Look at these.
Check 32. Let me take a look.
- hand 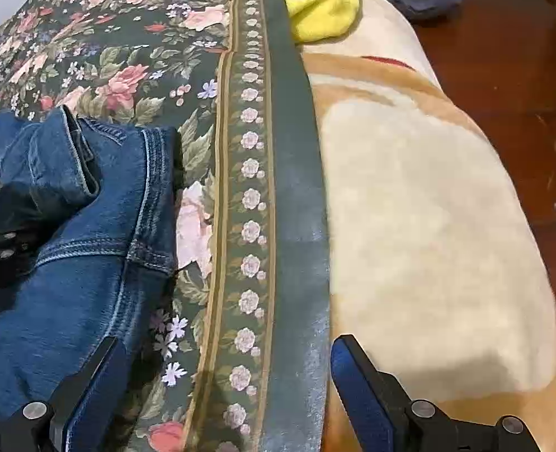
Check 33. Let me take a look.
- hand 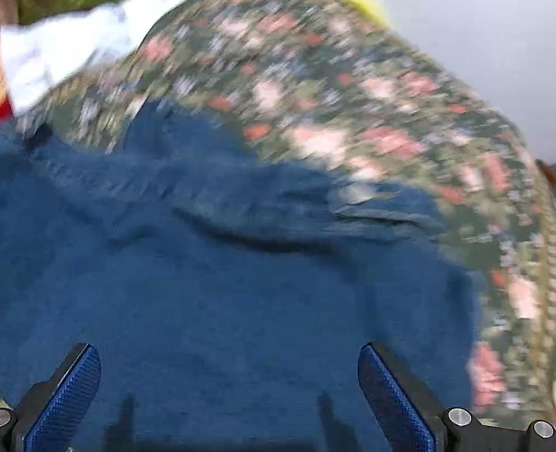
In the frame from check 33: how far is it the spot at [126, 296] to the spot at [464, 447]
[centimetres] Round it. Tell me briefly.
Roughly 22 cm in a straight line.

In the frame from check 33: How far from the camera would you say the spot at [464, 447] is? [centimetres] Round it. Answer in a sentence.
That's 6 cm.

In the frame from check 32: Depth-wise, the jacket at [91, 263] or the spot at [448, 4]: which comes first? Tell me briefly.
The jacket at [91, 263], I think.

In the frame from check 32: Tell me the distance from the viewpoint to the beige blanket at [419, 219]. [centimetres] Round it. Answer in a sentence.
That's 17 cm.

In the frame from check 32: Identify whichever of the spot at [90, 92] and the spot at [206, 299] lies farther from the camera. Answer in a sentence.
That's the spot at [90, 92].

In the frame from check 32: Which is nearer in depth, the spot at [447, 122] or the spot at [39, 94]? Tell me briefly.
Going with the spot at [447, 122].

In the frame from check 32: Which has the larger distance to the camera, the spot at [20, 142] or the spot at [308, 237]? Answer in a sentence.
It's the spot at [20, 142].

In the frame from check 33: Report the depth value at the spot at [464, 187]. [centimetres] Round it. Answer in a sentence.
I'd estimate 32 cm.

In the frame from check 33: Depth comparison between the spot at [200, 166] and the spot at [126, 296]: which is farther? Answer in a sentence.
The spot at [200, 166] is more distant.

